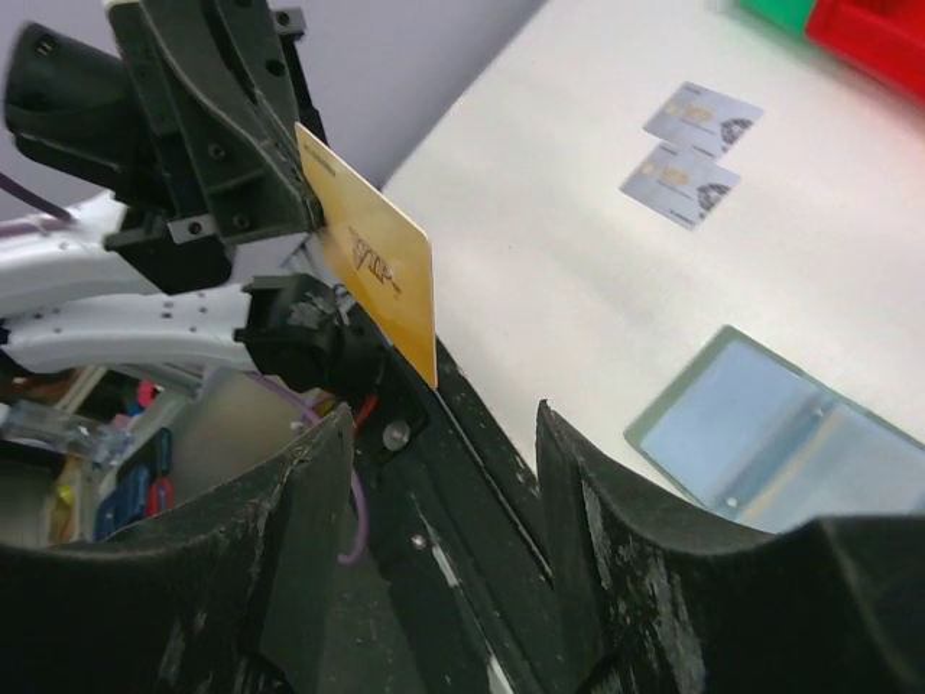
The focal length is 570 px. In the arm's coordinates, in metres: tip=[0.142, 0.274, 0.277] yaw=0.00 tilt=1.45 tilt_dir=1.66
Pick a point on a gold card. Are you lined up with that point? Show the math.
Gold card: pixel (370, 253)
Going straight down, the gripper lands at: (716, 572)
Offset right in the picture ≈ -0.015 m
Offset up in the picture ≈ 0.054 m
Picture right, in the arm's axes = (cos(yaw), sin(yaw)) = (cos(0.00), sin(0.00)) = (1.000, 0.000)
Picture up, in the arm's axes = (-sin(yaw), cos(yaw)) = (0.000, 1.000)
Move = offset right × picture right + offset up × picture up = -0.015 × (1.000, 0.000) + 0.054 × (0.000, 1.000) = (-0.015, 0.054) m
New position = tip + move = (0.142, 0.274) + (-0.015, 0.054) = (0.127, 0.328) m
Length of the move = √((-0.015)² + 0.054²) = 0.056 m
Lined up (within 0.02 m)? 0.056 ≥ 0.02, so no
